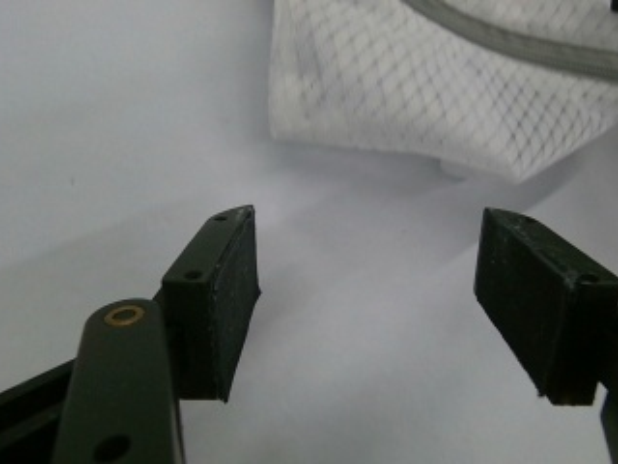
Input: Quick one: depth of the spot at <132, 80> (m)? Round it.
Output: Estimated at 0.16 m.
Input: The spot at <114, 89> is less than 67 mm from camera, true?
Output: nope
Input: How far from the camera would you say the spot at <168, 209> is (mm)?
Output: It's about 141 mm away.
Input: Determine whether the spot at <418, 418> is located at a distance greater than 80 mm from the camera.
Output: yep
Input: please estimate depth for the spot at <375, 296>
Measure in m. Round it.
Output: About 0.15 m from the camera.
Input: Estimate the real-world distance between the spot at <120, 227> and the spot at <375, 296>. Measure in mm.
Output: Around 88 mm.
